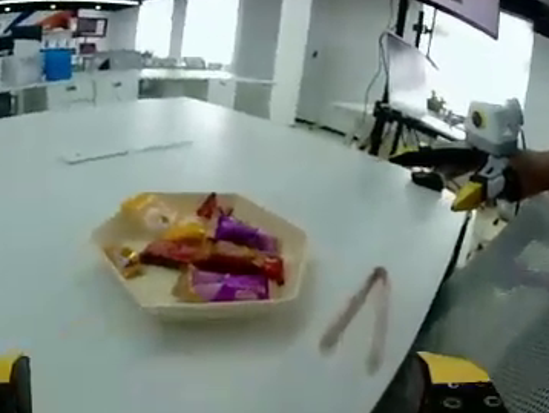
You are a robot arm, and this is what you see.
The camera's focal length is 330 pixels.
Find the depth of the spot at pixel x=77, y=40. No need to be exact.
About 407 centimeters.
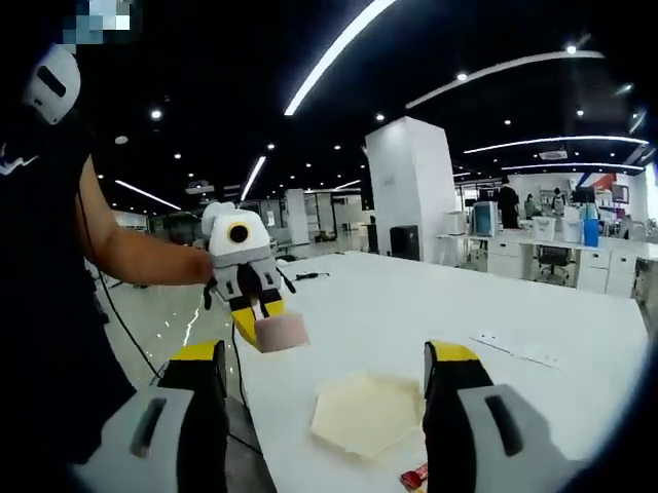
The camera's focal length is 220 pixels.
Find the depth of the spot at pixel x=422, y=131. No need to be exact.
About 273 centimeters.
